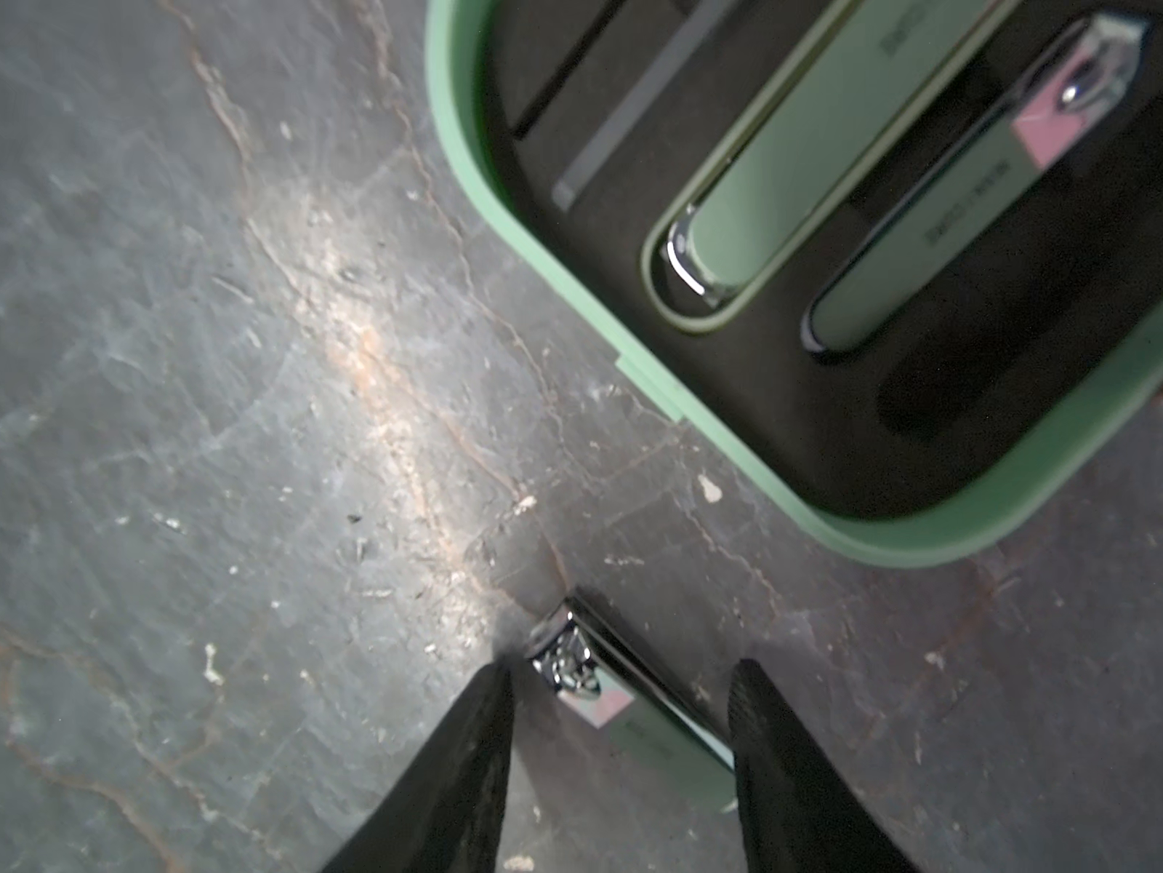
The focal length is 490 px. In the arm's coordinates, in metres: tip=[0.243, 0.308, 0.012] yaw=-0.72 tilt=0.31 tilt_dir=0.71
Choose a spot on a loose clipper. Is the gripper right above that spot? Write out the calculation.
Loose clipper: at (616, 711)
Where the gripper would land: (624, 704)
Gap right in the picture: about -0.002 m
Gap up in the picture: about -0.002 m
Picture right, in the arm's axes = (cos(yaw), sin(yaw)) = (cos(-0.72), sin(-0.72)) = (0.752, -0.659)
Picture up, in the arm's axes = (-sin(yaw), cos(yaw)) = (0.659, 0.752)
Move = gap right * picture right + gap up * picture up = -0.002 * (0.752, -0.659) + (-0.002) * (0.659, 0.752) = (-0.003, 0.000) m
New position = tip + move = (0.243, 0.308) + (-0.003, 0.000) = (0.240, 0.308) m
Length of the move = sqrt((-0.003)^2 + 0.000^2) = 0.003 m
Lined up (within 0.02 m)? 0.003 < 0.02, so yes
